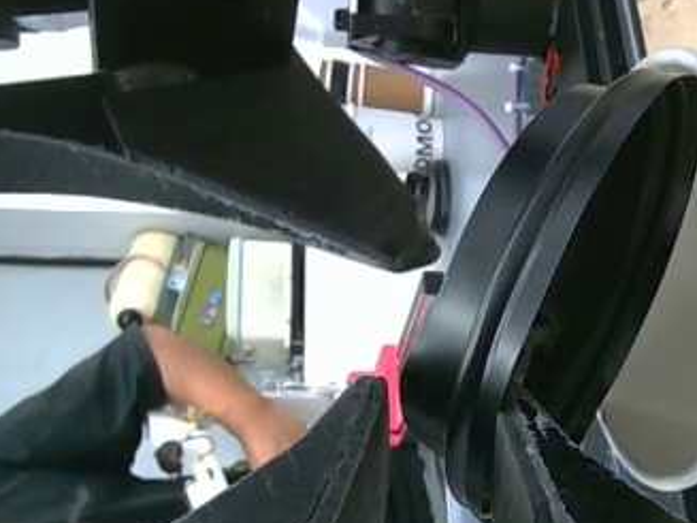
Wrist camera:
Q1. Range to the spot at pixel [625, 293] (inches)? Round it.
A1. 6

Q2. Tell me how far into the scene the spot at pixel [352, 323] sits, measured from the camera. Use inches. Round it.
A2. 100

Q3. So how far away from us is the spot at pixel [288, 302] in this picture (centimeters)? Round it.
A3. 266

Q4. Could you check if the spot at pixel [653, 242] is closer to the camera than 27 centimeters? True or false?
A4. true

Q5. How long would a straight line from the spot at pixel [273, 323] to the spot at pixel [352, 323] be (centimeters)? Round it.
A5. 26

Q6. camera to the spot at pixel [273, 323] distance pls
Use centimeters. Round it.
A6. 264

